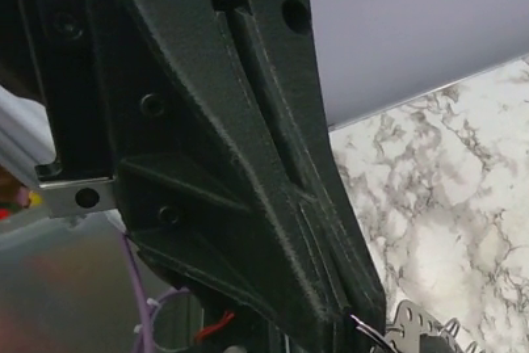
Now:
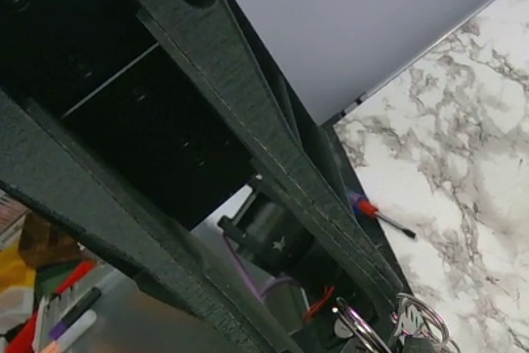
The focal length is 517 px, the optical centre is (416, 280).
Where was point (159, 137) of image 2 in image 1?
moved
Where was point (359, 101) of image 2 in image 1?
hidden
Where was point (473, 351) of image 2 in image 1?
out of view
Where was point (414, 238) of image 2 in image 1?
hidden
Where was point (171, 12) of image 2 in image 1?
moved
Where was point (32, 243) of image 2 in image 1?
out of view
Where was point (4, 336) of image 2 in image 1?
out of view
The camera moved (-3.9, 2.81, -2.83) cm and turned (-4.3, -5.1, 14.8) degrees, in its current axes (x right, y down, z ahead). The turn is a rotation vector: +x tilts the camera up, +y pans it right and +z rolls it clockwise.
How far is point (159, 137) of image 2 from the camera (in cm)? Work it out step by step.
Match in image 1: it moved, so can't triangulate
Estimated depth: about 14.7 cm
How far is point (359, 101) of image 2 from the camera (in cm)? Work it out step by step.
Match in image 1: hidden, so can't triangulate
Estimated depth: about 74.2 cm
